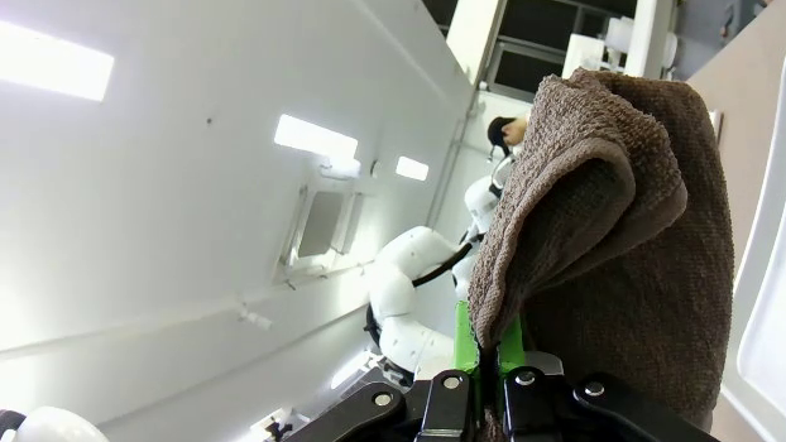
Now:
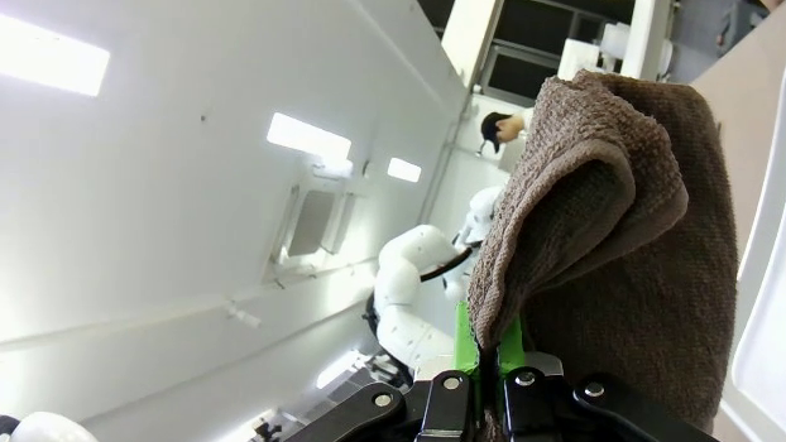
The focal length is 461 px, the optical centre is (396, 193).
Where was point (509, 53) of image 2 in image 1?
[515, 50]
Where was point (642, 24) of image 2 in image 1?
[645, 18]
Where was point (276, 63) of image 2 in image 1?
[281, 65]
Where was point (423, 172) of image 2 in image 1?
[431, 170]
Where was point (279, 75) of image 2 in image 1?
[285, 77]
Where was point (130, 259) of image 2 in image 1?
[140, 263]
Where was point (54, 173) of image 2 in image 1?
[63, 180]
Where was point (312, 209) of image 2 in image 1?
[321, 209]
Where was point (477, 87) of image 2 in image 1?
[483, 84]
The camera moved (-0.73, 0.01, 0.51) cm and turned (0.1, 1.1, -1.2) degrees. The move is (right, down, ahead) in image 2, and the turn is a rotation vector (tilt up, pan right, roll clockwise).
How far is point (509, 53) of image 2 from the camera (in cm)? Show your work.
Match in image 1: (515, 50)
Lens distortion: too large to triangulate
Depth ≈ 638.1 cm
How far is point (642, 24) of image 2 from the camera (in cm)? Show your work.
Match in image 1: (645, 18)
Lens distortion: too large to triangulate
Depth ≈ 175.6 cm
